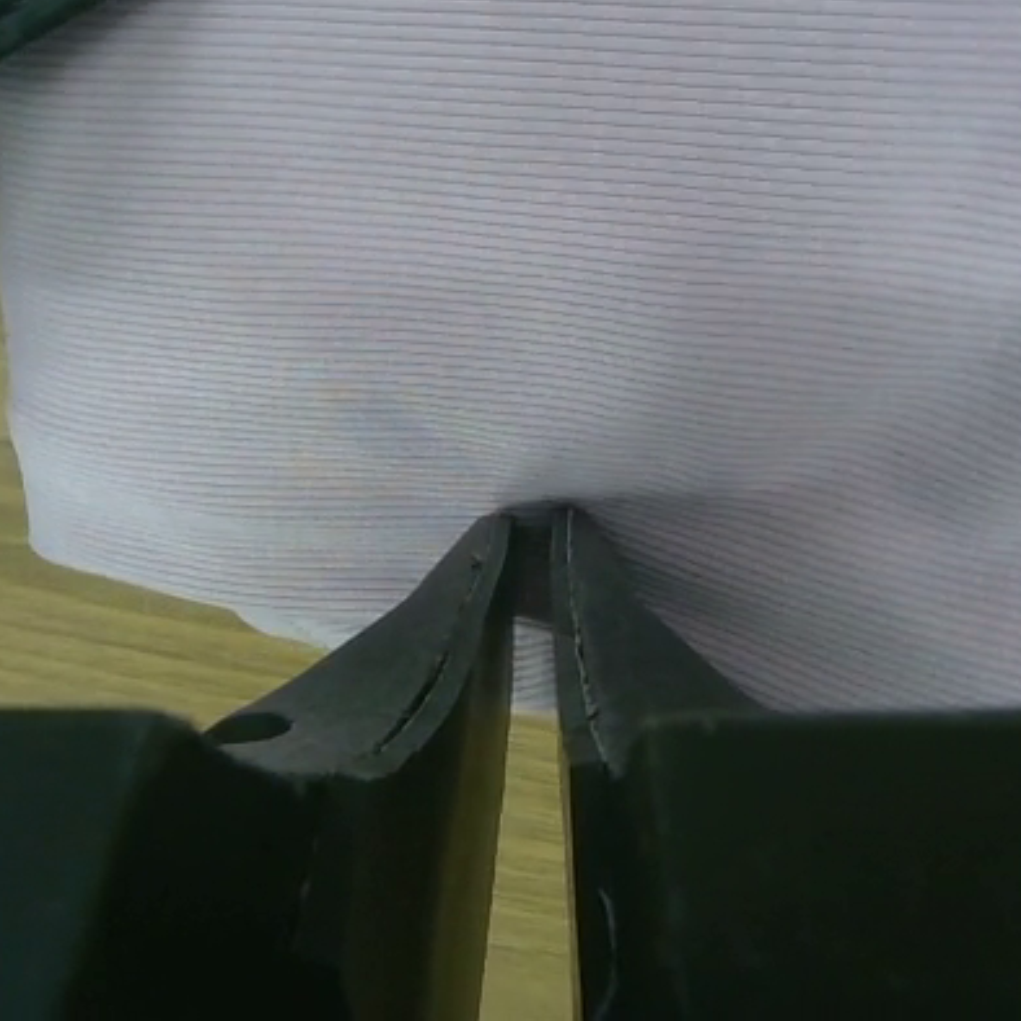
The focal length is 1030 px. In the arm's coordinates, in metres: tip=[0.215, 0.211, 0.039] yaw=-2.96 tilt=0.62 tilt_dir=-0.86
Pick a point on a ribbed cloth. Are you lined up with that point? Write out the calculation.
Ribbed cloth: at (840, 180)
Spot straight below the gripper: (531, 538)
Error right in the picture ≈ 0.039 m
Error up in the picture ≈ 0.053 m
Picture right, in the arm's axes = (cos(yaw), sin(yaw)) = (cos(-2.96), sin(-2.96)) = (-0.984, -0.181)
Picture up, in the arm's axes = (-sin(yaw), cos(yaw)) = (0.181, -0.984)
Move = error right · picture right + error up · picture up = 0.039 · (-0.984, -0.181) + 0.053 · (0.181, -0.984) = (-0.029, -0.059) m
New position = tip + move = (0.215, 0.211) + (-0.029, -0.059) = (0.186, 0.152) m
Distance to move = √((-0.029)² + (-0.059)²) = 0.066 m
Lined up (within 0.02 m)? 0.066 ≥ 0.02, so no
